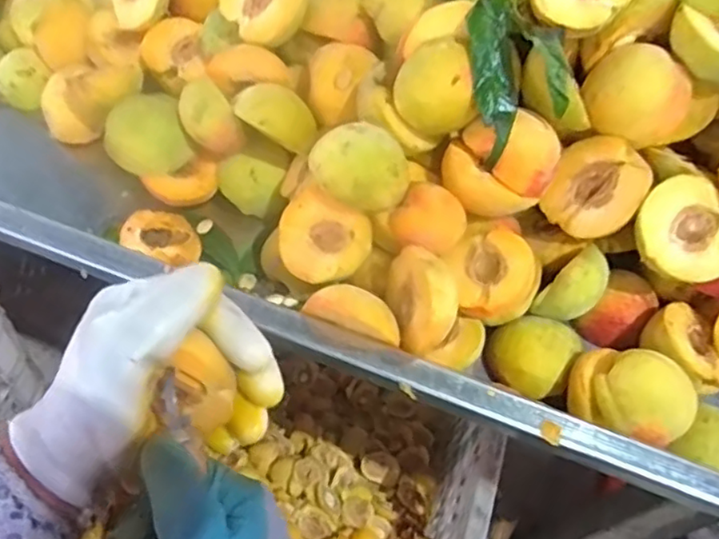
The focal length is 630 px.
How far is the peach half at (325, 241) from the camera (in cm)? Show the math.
Edges: (280, 215), (362, 265)
Physical size ~ 6.4 cm
Size in pixels = sqrt((362 - 280)**2 + (265 - 215)**2) = 96 px
Distance = focal length * physical size / size in pixels = 630 * 6.4 / 96 = 42.0 cm
